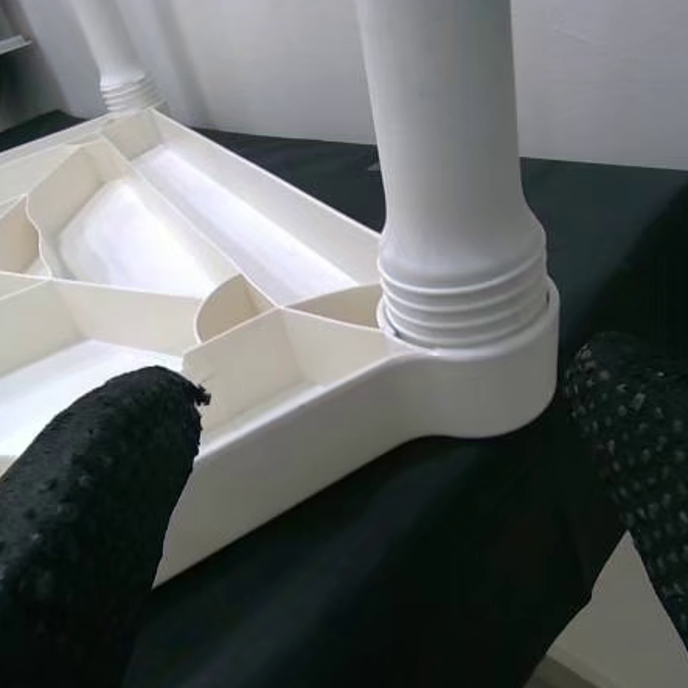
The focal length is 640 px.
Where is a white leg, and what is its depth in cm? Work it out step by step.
Location: (465, 283)
Edges: (381, 156), (515, 144)
Size in the image = sqrt((515 - 381)^2 + (156 - 144)^2) = 135 px
Real size ≈ 3.6 cm
Distance from the camera = focal length * real size / size in the image = 640 * 3.6 / 135 = 17.1 cm
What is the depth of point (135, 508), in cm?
7.4
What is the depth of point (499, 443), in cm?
19.5
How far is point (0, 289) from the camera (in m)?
0.317
